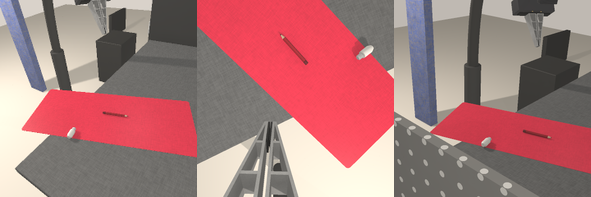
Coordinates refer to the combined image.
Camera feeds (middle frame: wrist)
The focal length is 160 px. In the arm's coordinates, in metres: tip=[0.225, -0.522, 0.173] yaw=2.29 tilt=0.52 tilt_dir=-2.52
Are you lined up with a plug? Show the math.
Plug: pixel (365, 52)
Spot straight below the gripper: (272, 105)
Error right in the image: about 0.232 m
Error up in the image: about 0.141 m
Image right, in the arm's axes = (cos(yaw), sin(yaw)) = (cos(2.29), sin(2.29)) = (-0.659, 0.752)
Image up, in the arm's axes = (-sin(yaw), cos(yaw)) = (-0.752, -0.659)
Move = error right * image right + error up * image up = 0.232 * (-0.659, 0.752) + 0.141 * (-0.752, -0.659) = (-0.259, 0.082) m
Goal = tip + move = (0.225, -0.522) + (-0.259, 0.082) = (-0.034, -0.440) m
Distance to move = sqrt((-0.259)^2 + 0.082^2) = 0.272 m
Lined up (within 0.02 m)? 0.272 >= 0.02, so no
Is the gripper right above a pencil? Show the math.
Pencil: pixel (294, 50)
Spot straight below the gripper: (272, 105)
Error right in the image: about 0.054 m
Error up in the image: about 0.144 m
Image right, in the arm's axes = (cos(yaw), sin(yaw)) = (cos(2.29), sin(2.29)) = (-0.659, 0.752)
Image up, in the arm's axes = (-sin(yaw), cos(yaw)) = (-0.752, -0.659)
Move = error right * image right + error up * image up = 0.054 * (-0.659, 0.752) + 0.144 * (-0.752, -0.659) = (-0.144, -0.054) m
Goal = tip + move = (0.225, -0.522) + (-0.144, -0.054) = (0.081, -0.576) m
Distance to move = sqrt((-0.144)^2 + (-0.054)^2) = 0.154 m
Lined up (within 0.02 m)? 0.154 >= 0.02, so no
